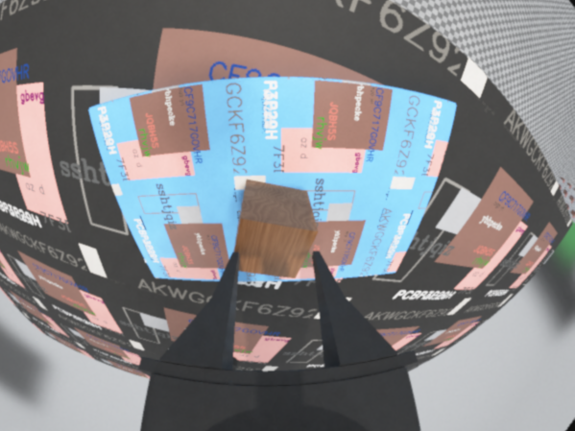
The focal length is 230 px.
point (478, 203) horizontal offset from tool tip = right 8.4 inches
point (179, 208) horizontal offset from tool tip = left 2.7 inches
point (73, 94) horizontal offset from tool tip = left 5.7 inches
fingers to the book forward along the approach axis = 1.7 inches
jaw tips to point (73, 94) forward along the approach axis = 2.1 inches
